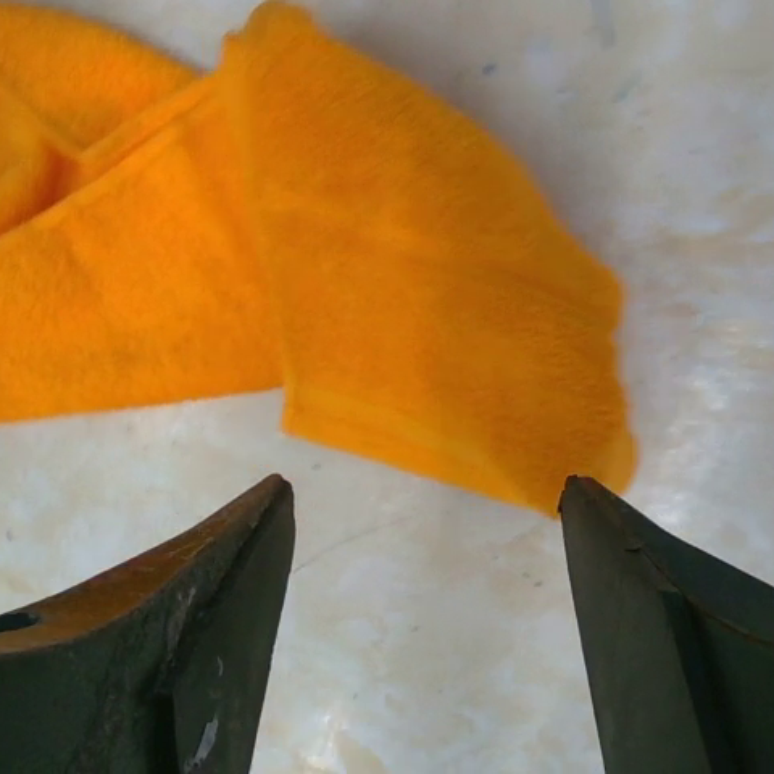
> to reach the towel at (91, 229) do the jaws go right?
no
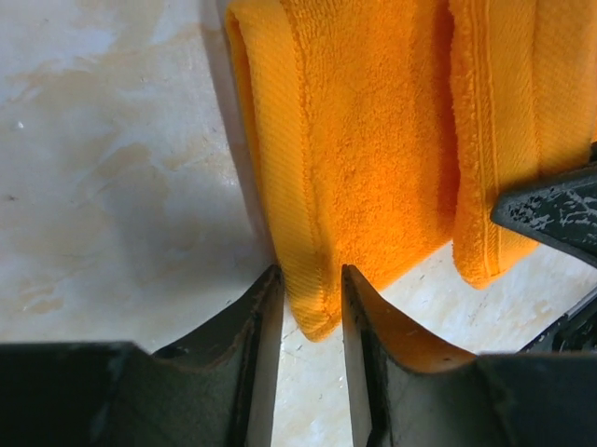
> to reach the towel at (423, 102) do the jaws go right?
yes
